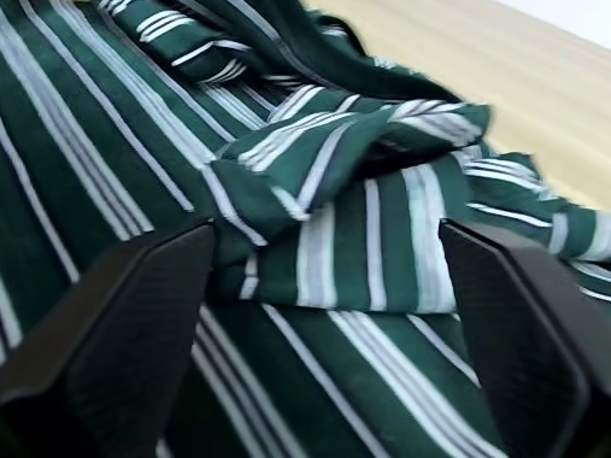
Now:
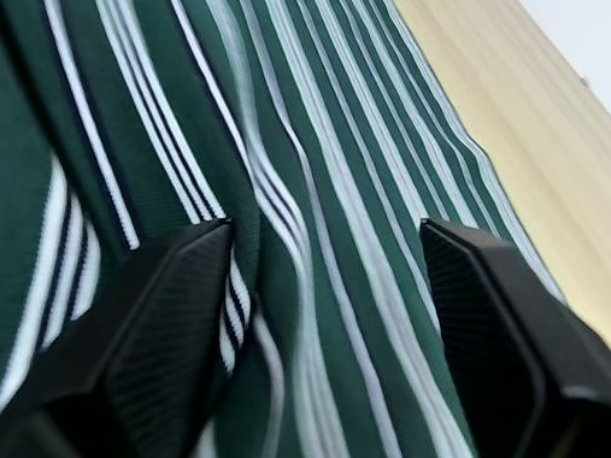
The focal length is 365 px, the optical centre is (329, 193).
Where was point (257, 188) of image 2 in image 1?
moved
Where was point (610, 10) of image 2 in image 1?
out of view
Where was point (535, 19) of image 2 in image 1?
[568, 23]
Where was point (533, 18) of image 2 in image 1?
[566, 23]
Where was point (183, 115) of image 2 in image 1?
moved
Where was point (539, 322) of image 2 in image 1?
on the gripper
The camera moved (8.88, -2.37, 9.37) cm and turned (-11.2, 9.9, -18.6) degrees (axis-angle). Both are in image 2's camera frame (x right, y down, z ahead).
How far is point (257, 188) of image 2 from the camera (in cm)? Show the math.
In image 1: it moved, so can't triangulate
Depth by eye ≈ 11.2 cm
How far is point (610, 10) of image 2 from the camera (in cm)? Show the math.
In image 1: out of view, so can't triangulate
Depth by eye ≈ 53.9 cm
